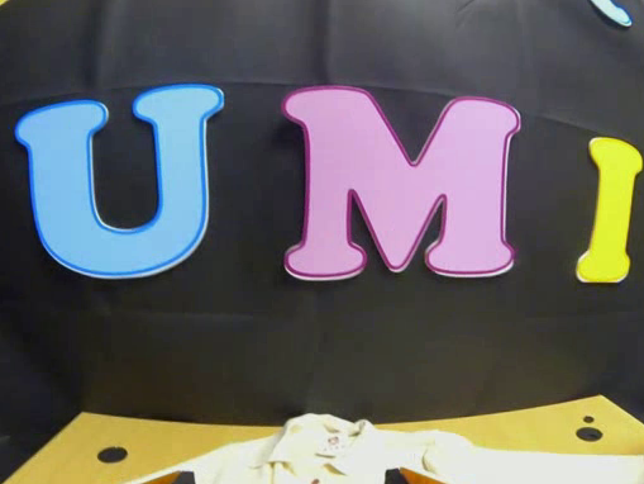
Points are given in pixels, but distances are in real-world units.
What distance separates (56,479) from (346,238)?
648mm

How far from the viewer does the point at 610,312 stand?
651 millimetres

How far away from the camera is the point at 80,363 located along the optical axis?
2.049ft

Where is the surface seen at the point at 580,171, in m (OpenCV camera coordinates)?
(0.442, -0.151, 0.585)

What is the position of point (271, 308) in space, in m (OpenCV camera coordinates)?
(-0.078, 0.116, 0.610)

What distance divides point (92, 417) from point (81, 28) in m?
0.839

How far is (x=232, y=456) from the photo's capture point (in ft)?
1.848

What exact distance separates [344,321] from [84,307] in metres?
0.443

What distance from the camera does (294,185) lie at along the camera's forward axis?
567mm

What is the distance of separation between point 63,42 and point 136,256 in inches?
17.41

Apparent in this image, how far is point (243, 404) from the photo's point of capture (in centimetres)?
66.2

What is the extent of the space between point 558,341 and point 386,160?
50.4cm

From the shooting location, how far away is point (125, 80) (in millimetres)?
520

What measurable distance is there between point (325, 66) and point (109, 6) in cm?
38.0

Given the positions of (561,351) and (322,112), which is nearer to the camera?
(322,112)

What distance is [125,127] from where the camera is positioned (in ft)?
1.752

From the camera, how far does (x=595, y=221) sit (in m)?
0.606

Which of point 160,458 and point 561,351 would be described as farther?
point 561,351

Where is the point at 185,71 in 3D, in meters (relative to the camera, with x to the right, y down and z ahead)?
(-0.193, -0.291, 0.525)

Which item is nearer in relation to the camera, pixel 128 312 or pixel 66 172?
pixel 66 172

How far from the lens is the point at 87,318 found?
1.971 feet
